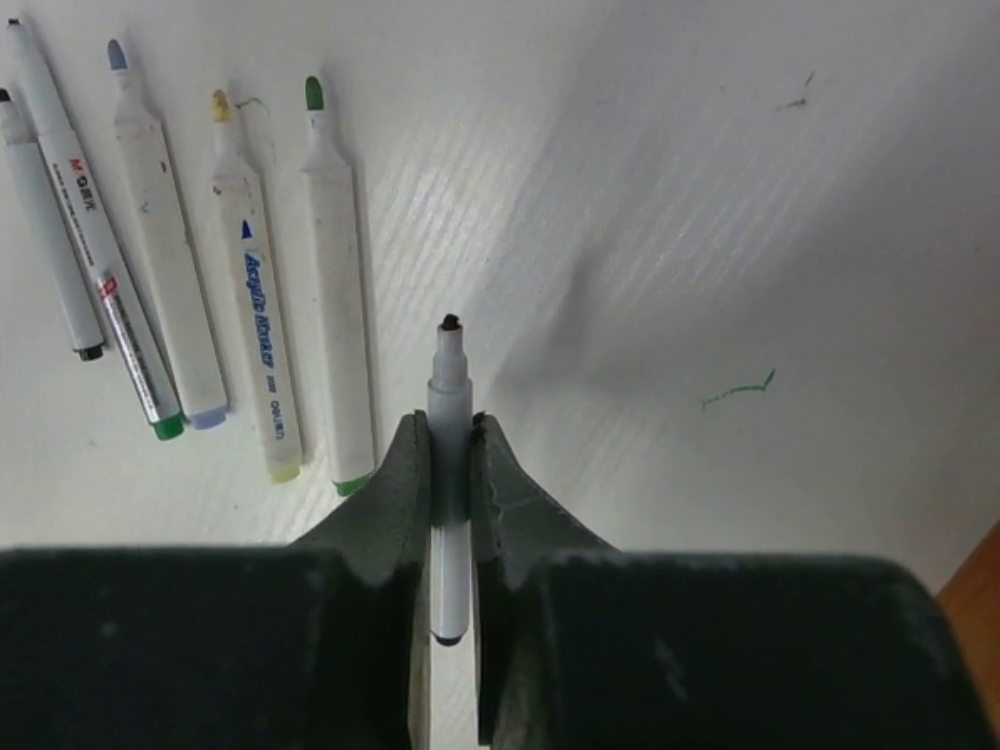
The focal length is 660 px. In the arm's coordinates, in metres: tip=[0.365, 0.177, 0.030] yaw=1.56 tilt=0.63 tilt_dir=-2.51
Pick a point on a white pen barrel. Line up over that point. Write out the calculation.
White pen barrel: pixel (24, 158)
Going straight down, the gripper lands at: (486, 387)
Offset right in the image ≈ -0.151 m
Offset up in the image ≈ 0.049 m
Image right, in the arm's axes = (cos(yaw), sin(yaw)) = (cos(1.56), sin(1.56)) = (0.011, 1.000)
Image up, in the arm's axes = (-sin(yaw), cos(yaw)) = (-1.000, 0.011)
Move = offset right × image right + offset up × image up = -0.151 × (0.011, 1.000) + 0.049 × (-1.000, 0.011) = (-0.051, -0.150) m
Goal = tip + move = (0.365, 0.177) + (-0.051, -0.150) = (0.314, 0.027) m
Length of the move = √((-0.051)² + (-0.150)²) = 0.158 m
Lined up before moving (within 0.02 m)? 0.158 ≥ 0.02, so no
